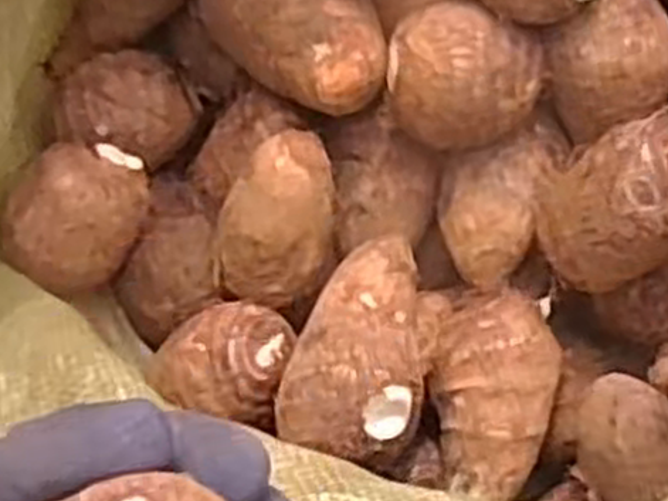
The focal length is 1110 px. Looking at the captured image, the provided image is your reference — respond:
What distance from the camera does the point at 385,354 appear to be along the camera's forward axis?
395 millimetres

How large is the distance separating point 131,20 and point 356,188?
121 mm

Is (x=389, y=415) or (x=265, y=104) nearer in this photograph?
(x=389, y=415)

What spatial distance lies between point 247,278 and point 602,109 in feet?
0.485

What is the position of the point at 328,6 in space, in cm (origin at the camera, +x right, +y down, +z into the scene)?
(-0.2, -9.3, 41.7)

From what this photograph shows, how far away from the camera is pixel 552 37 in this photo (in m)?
0.408

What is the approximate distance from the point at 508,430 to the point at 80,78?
0.223 metres

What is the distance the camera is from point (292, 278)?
16.65 inches

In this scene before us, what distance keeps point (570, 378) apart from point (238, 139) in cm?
16.0

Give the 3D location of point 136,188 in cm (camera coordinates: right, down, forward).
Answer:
(-7.6, -2.4, 43.1)

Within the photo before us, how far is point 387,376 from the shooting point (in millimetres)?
389

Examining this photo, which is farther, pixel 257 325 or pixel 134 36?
pixel 134 36

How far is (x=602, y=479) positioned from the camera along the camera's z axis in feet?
1.286

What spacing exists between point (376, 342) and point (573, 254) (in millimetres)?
77

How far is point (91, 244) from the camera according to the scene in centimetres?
43.3

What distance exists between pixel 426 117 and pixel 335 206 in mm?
58

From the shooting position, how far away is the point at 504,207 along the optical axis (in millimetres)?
417

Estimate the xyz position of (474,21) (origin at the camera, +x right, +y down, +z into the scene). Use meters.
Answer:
(0.051, -0.083, 0.395)

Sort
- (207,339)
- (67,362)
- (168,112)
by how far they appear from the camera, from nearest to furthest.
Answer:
(67,362)
(207,339)
(168,112)

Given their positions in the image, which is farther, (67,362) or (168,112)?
(168,112)

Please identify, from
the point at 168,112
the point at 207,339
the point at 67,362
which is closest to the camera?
the point at 67,362

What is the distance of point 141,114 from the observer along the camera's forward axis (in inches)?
18.05

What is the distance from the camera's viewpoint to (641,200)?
0.370 metres
